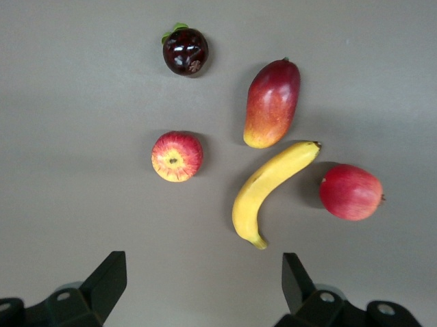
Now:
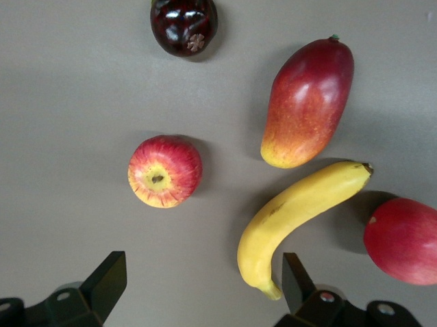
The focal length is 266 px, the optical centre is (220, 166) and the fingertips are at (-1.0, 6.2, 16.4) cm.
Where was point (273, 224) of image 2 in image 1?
[256, 188]
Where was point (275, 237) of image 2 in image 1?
[258, 198]
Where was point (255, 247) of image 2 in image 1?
[245, 207]
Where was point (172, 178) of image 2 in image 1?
[183, 159]
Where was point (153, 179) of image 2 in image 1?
[170, 161]
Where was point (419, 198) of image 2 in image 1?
[354, 163]
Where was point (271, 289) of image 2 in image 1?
[258, 240]
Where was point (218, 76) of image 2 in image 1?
[210, 87]
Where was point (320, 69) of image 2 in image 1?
[278, 80]
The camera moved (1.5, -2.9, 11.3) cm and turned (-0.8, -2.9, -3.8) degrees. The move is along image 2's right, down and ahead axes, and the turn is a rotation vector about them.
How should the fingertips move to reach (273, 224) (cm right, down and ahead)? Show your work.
In image 1: (256, 188)
Lens distortion: small
With the camera's turn undone = (256, 188) rotated by (0.8, 2.9, 3.8) degrees = (268, 187)
Shift in y = 187 - 224 = -37 px
Pixels from centre = 187 - 166 = 21 px
Depth = (focal length * move down - pixels from centre * move ahead) / shift = (266 * (-2.9) - 21 * 11.3) / (-37) = (-771.4 - 237.3) / (-37) = -1008.7 / (-37) = 27.3 cm
Right of the camera = (x - centre x) * depth / focal length = (273 - 220) * 27.3 / 266 = 5.4 cm
Down from the camera = (y - centre y) * depth / focal length = (224 - 166) * 27.3 / 266 = 6.0 cm
Offset = (right, down, depth) - fingertips = (5.4, 6.0, 27.3) - (-1.0, 6.2, 16.4) = (6.4, -0.2, 10.9) cm
Between the fingers? no
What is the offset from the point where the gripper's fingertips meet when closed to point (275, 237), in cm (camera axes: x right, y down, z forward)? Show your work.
In image 1: (258, 198)
Lens distortion: small
With the camera's turn undone = (258, 198) rotated by (0.8, 2.9, 3.8) degrees = (270, 197)
Shift in y = 197 - 237 = -40 px
Pixels from centre = 197 - 166 = 31 px
Depth = (focal length * move down - pixels from centre * move ahead) / shift = (266 * (-2.9) - 31 * 11.3) / (-40) = (-771.4 - 350.3) / (-40) = -1121.7 / (-40) = 28.0 cm
Right of the camera = (x - centre x) * depth / focal length = (275 - 220) * 28.0 / 266 = 5.8 cm
Down from the camera = (y - centre y) * depth / focal length = (237 - 166) * 28.0 / 266 = 7.5 cm
Offset = (right, down, depth) - fingertips = (5.8, 7.5, 28.0) - (-1.0, 6.2, 16.4) = (6.8, 1.3, 11.6) cm
Between the fingers? no
